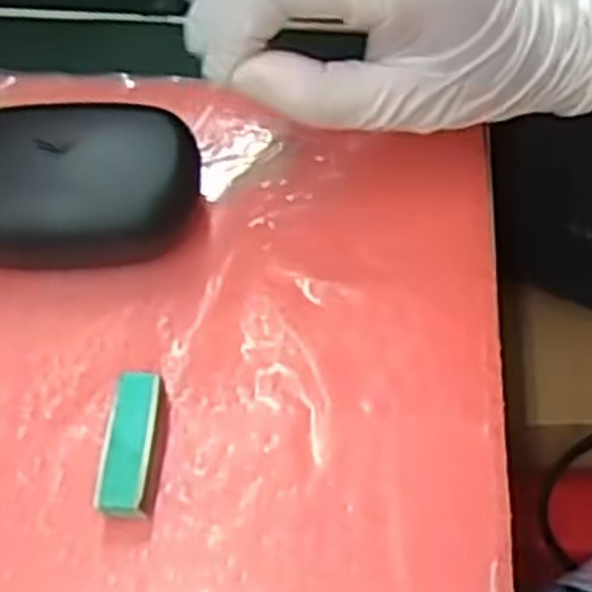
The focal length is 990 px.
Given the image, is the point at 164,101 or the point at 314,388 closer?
the point at 314,388

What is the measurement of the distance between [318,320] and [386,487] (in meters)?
0.060

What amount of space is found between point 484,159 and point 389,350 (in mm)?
84

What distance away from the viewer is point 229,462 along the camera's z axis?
0.309 metres

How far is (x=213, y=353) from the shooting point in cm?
32.6

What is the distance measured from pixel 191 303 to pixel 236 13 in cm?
9.8

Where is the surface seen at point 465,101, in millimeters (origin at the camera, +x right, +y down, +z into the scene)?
(55, -63, 313)

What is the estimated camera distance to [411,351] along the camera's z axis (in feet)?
1.076

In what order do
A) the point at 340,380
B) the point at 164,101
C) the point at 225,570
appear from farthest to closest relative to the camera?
1. the point at 164,101
2. the point at 340,380
3. the point at 225,570

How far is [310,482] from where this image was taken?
0.304 metres

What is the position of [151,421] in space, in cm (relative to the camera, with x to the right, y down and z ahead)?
(-4.2, 3.6, 29.8)

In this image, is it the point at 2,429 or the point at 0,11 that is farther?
the point at 0,11

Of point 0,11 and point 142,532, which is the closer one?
point 142,532

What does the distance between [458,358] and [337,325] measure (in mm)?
42

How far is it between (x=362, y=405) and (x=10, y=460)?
0.354 ft

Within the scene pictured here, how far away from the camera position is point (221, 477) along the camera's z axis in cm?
30.7

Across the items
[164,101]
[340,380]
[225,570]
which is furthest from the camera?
[164,101]

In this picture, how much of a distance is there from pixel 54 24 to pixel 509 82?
0.681 feet

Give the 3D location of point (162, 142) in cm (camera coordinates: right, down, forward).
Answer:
(-4.4, -5.1, 32.9)

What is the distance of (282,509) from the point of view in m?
0.301

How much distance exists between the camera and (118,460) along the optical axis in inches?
11.61

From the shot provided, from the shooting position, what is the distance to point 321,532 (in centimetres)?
29.7

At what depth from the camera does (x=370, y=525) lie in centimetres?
29.7
